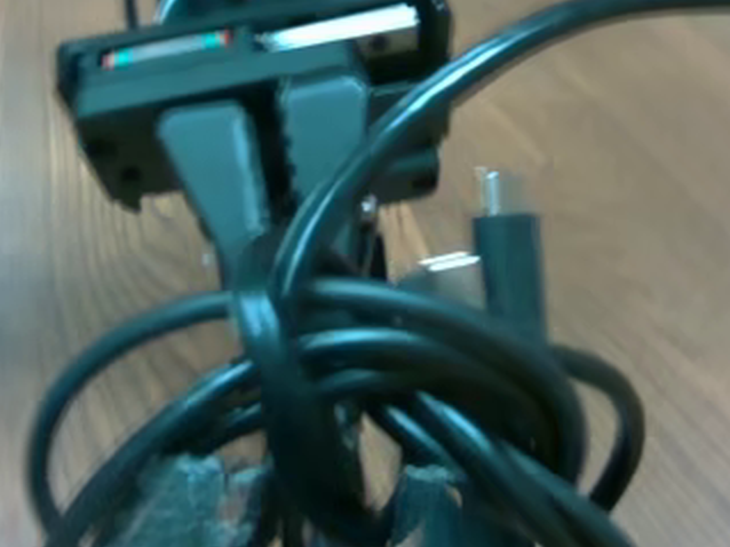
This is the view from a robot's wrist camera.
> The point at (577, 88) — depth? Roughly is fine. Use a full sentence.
In this image, the depth of the point at (577, 88) is roughly 26 inches.
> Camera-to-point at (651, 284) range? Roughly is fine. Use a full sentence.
The distance from the camera to the point at (651, 284) is 19 inches.
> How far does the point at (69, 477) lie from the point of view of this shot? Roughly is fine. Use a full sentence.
The point at (69, 477) sits 15 inches from the camera.
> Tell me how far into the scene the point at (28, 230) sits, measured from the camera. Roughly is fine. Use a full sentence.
The camera sees the point at (28, 230) at a depth of 19 inches.
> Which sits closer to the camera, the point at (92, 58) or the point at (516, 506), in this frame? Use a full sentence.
Looking at the point at (92, 58) and the point at (516, 506), what sits nearer the lens is the point at (516, 506).
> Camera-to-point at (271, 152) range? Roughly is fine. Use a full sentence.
The point at (271, 152) is at a depth of 7 inches.
